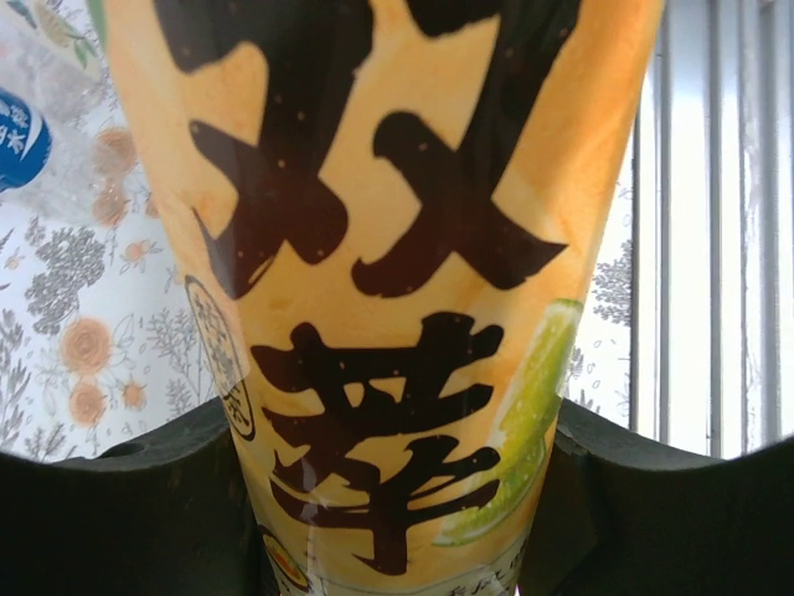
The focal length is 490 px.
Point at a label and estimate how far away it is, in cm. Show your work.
Pixel: (26, 139)
Edges: (26, 103), (26, 184)
Span in pixels = 184 - 103 = 81 px
Real span ≈ 4.6 cm
Distance from the camera = focal length * real span / span in pixels = 490 * 4.6 / 81 = 27.8 cm
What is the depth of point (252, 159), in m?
0.05
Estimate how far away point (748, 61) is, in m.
0.30
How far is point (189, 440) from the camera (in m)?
0.08
